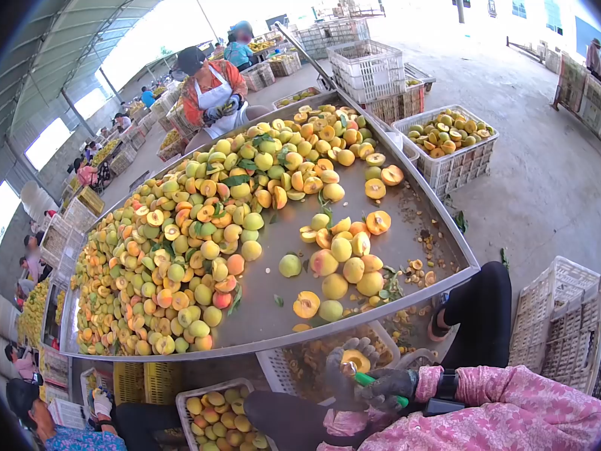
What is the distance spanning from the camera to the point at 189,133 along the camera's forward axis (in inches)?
70.55

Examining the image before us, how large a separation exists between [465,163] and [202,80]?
1.581m

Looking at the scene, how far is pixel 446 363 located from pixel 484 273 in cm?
23.6

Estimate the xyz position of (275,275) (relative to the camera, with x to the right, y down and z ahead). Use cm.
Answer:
(-6.9, 13.6, 62.3)

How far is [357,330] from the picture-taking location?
2.099 feet

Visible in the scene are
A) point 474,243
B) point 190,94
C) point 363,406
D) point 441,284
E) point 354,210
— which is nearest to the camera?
point 363,406

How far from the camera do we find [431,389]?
0.874ft

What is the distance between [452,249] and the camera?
0.495 m

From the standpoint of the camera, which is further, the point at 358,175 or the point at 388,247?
the point at 358,175

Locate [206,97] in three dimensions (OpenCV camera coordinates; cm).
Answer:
(-60.4, -81.4, 122.6)

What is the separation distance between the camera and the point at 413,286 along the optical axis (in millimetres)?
485

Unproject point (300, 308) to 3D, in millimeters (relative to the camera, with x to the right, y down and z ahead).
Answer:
(-1, 191, 512)

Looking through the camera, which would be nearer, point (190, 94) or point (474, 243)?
point (474, 243)

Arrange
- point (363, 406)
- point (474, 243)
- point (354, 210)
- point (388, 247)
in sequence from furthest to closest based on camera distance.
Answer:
point (474, 243), point (354, 210), point (388, 247), point (363, 406)

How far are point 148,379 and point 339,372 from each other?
2.824 ft

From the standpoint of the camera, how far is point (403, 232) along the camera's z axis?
0.575 metres

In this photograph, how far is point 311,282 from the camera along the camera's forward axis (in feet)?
1.909

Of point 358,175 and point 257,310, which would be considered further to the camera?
point 358,175

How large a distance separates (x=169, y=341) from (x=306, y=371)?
1.469 feet

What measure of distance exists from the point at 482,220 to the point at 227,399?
1.343m

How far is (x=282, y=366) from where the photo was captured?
0.671 m

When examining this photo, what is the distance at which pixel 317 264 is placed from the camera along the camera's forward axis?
53.4cm

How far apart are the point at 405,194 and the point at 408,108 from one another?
1054 mm
